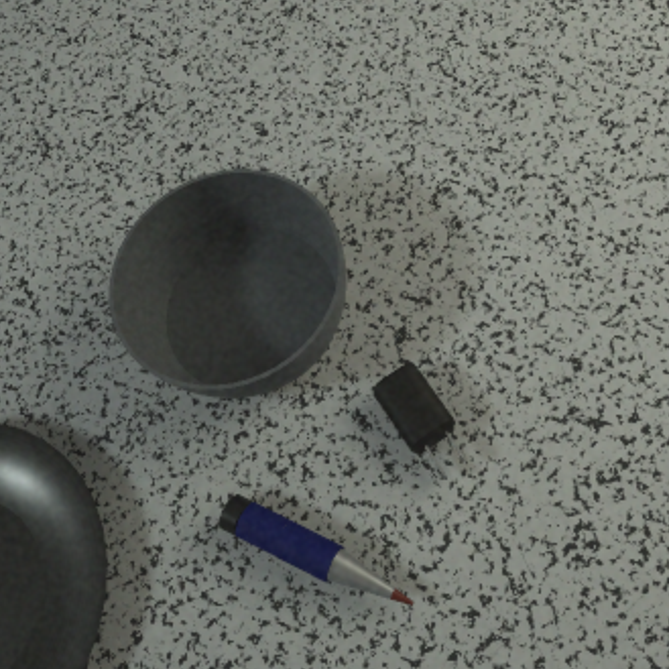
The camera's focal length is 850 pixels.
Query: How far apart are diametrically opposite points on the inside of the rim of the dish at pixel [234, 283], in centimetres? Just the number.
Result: 12
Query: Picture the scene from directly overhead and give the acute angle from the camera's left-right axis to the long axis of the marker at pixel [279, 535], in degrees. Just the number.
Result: 27
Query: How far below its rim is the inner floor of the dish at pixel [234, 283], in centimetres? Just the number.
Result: 5
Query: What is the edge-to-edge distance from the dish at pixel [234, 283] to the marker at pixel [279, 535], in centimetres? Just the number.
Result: 5
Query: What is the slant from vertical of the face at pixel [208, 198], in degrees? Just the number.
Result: 9
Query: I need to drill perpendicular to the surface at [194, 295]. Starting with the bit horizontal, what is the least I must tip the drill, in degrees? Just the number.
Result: 90
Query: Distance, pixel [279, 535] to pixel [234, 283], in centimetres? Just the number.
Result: 15
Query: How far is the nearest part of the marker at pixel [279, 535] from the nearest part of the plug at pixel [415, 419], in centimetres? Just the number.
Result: 6
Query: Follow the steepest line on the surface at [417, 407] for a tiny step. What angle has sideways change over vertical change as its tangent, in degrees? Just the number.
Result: 89
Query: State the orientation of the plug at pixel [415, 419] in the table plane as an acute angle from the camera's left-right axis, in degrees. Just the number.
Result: 58
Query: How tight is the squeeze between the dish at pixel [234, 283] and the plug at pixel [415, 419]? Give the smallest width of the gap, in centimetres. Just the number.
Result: 3
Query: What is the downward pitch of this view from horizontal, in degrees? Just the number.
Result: 67
